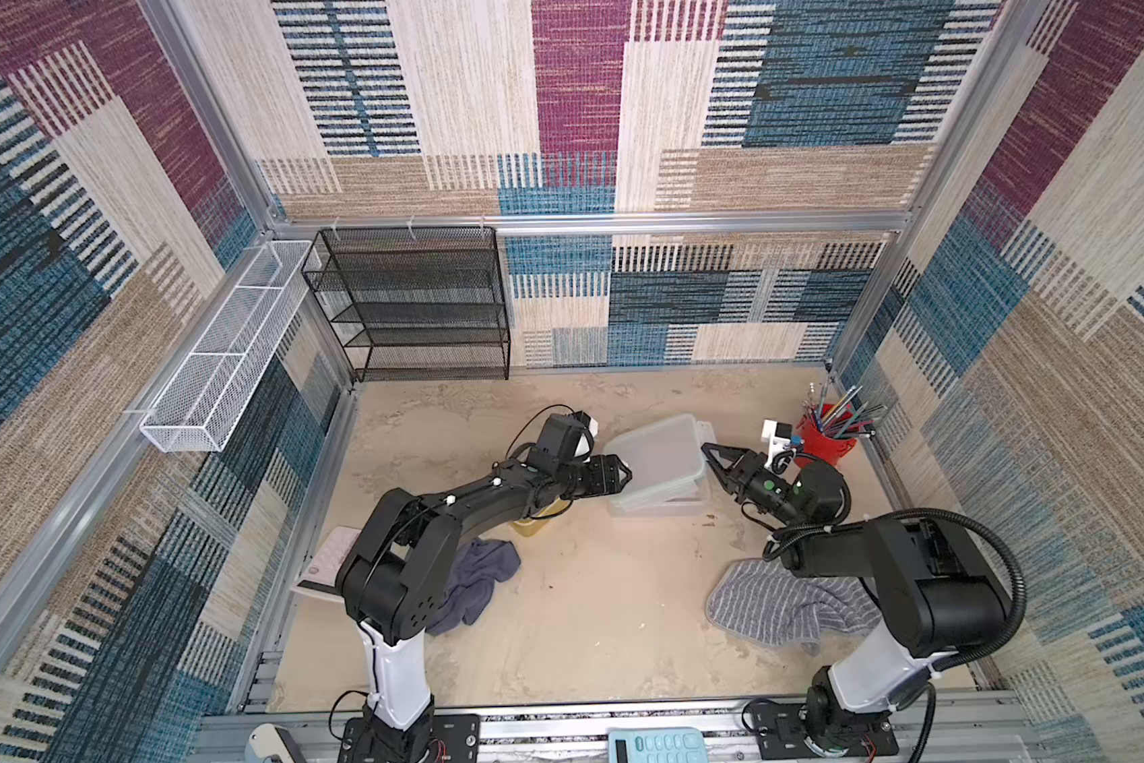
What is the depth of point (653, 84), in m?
0.79
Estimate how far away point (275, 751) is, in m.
0.71
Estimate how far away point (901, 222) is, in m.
0.96
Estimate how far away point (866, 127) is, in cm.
84.7
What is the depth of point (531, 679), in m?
0.80
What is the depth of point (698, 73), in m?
0.78
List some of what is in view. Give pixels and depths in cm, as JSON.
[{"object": "black wire mesh shelf", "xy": [401, 301], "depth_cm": 111.1}, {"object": "pens in red cup", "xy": [839, 417], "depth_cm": 100.1}, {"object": "white wire mesh basket", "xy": [205, 393], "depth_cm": 73.4}, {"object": "aluminium front rail", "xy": [777, 738], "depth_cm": 74.5}]
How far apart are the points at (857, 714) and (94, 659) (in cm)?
92.6
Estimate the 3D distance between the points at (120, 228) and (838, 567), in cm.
100.5
